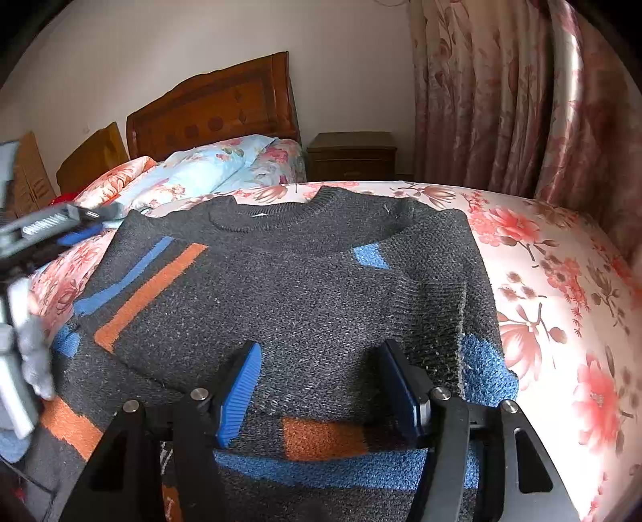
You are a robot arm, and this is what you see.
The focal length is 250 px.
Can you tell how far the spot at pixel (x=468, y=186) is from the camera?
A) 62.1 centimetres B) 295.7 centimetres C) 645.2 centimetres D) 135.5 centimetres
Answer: A
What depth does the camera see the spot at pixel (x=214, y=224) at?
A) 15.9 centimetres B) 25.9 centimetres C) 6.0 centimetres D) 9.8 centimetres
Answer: B
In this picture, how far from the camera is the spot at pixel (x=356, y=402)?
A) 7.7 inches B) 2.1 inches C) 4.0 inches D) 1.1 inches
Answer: C
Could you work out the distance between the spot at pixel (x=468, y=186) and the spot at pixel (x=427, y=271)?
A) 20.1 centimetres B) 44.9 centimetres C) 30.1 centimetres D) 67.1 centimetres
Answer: D
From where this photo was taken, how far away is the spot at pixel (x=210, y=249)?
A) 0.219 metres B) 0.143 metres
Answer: A
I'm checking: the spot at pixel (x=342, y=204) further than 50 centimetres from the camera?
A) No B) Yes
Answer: A
